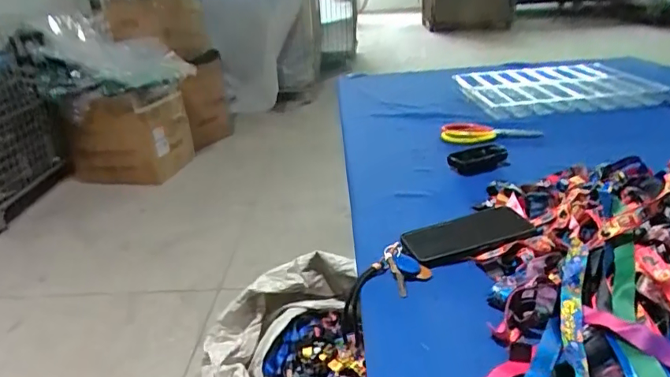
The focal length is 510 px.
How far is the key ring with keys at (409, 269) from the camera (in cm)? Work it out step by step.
Opposite edges: (395, 241), (425, 281)
Physical size ≈ 6.0 cm
Size in the image = √((425 - 395)² + (281 - 241)²) = 50 px
Depth = focal length × physical size / size in the image = 510 × 6.0 / 50 = 61.2 cm
